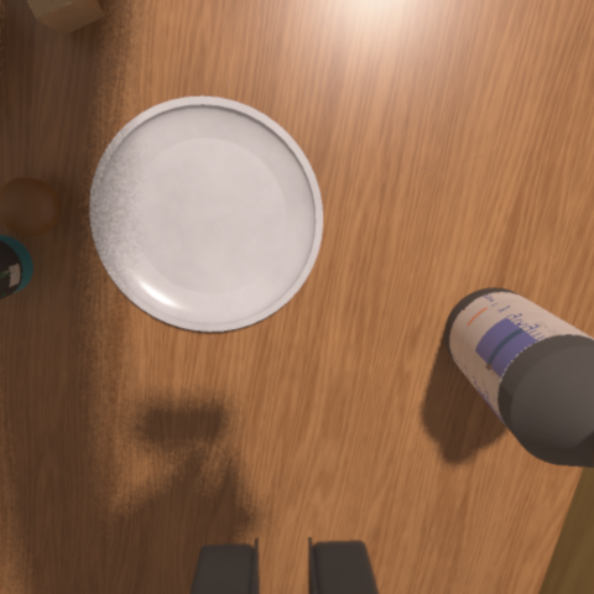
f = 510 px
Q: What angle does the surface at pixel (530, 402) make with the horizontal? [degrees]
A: 59
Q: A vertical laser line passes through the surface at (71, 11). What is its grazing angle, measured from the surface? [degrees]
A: 0
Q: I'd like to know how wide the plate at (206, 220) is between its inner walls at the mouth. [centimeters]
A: 15.2
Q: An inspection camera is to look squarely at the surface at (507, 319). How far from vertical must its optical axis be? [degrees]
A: 90
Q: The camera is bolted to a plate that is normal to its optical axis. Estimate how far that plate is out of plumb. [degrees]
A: 75
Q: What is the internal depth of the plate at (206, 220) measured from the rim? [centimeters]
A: 1.2
